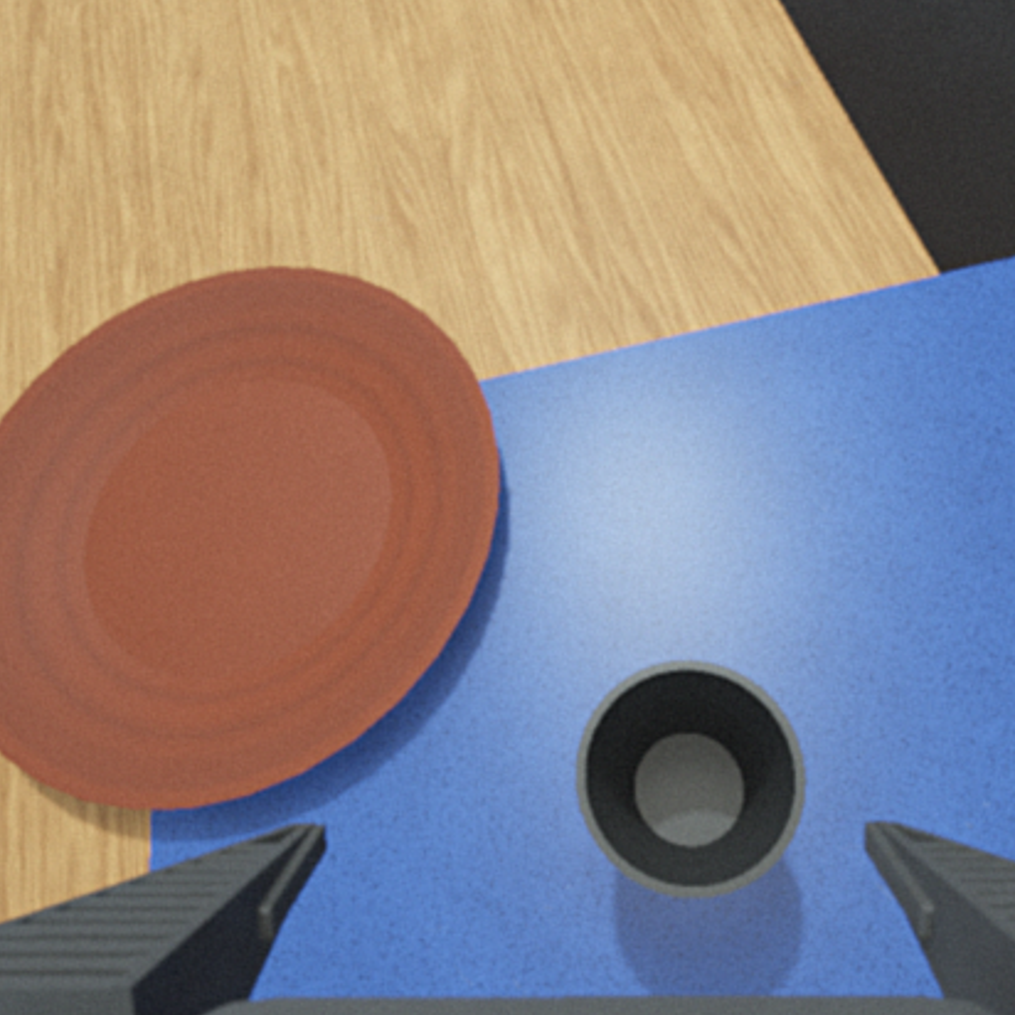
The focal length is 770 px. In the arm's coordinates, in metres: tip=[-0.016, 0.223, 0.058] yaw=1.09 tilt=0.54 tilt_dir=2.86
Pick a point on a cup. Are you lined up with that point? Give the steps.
Cup: pixel (691, 779)
Going straight down, the gripper lands at: (643, 836)
Error right in the picture: about 0.018 m
Error up in the picture: about 0.020 m
Picture right, in the arm's axes = (cos(yaw), sin(yaw)) = (cos(1.09), sin(1.09)) = (0.462, 0.887)
Picture up, in the arm's axes = (-sin(yaw), cos(yaw)) = (-0.887, 0.462)
Move = error right * picture right + error up * picture up = 0.018 * (0.462, 0.887) + 0.020 * (-0.887, 0.462) = (-0.009, 0.025) m
Goal = tip + move = (-0.016, 0.223) + (-0.009, 0.025) = (-0.025, 0.248) m
Distance to move = sqrt((-0.009)^2 + 0.025^2) = 0.027 m
Lined up (within 0.02 m)? 0.027 >= 0.02, so no
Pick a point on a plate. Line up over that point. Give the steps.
Plate: pixel (218, 538)
Going straight down, the gripper lands at: (643, 836)
Error right in the picture: about -0.203 m
Error up in the picture: about 0.134 m
Picture right, in the arm's axes = (cos(yaw), sin(yaw)) = (cos(1.09), sin(1.09)) = (0.462, 0.887)
Picture up, in the arm's axes = (-sin(yaw), cos(yaw)) = (-0.887, 0.462)
Move = error right * picture right + error up * picture up = -0.203 * (0.462, 0.887) + 0.134 * (-0.887, 0.462) = (-0.213, -0.118) m
Goal = tip + move = (-0.016, 0.223) + (-0.213, -0.118) = (-0.229, 0.105) m
Distance to move = sqrt((-0.213)^2 + (-0.118)^2) = 0.244 m
Lined up before the move (within 0.02 m)? 0.244 >= 0.02, so no
